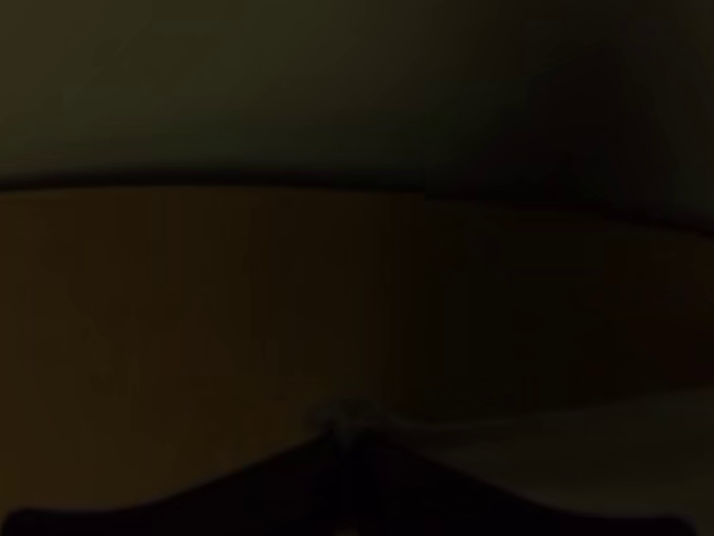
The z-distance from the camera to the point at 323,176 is 22.4cm.
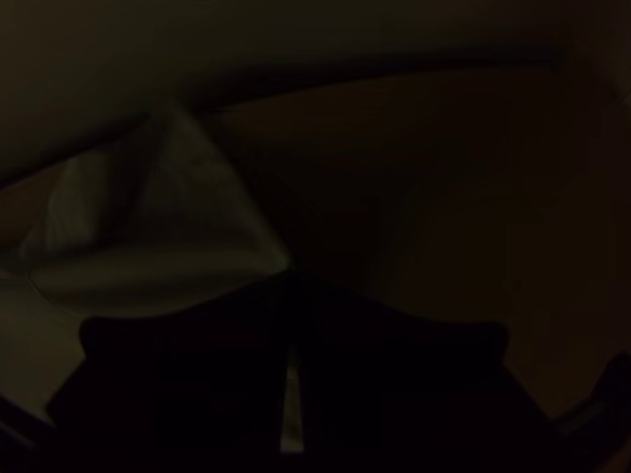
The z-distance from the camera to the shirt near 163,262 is 14.3cm.
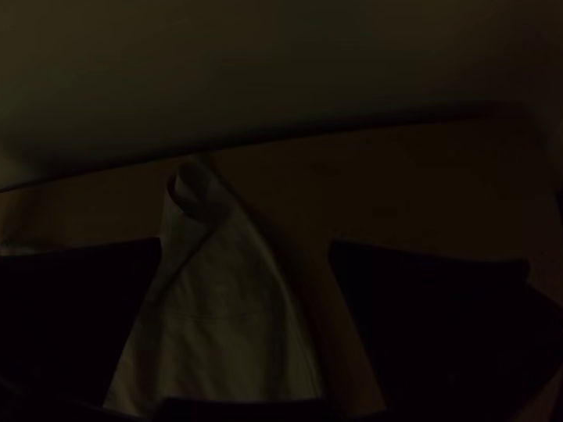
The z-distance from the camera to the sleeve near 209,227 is 26.4cm.
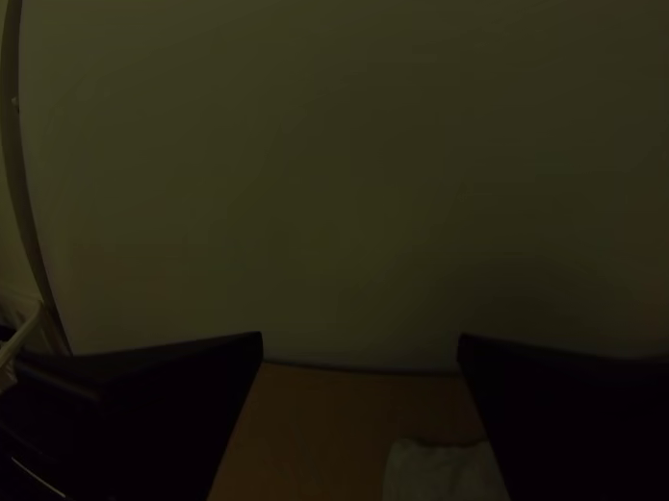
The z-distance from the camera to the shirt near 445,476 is 30.8cm.
